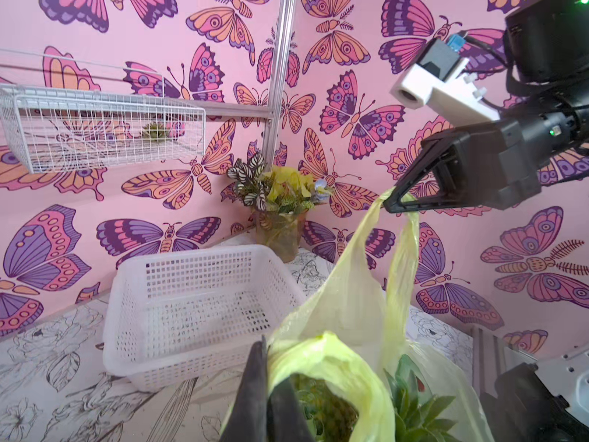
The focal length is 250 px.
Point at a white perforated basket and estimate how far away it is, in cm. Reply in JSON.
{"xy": [194, 304], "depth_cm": 58.1}
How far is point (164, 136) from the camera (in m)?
0.540
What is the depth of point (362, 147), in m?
0.716
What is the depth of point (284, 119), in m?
0.858
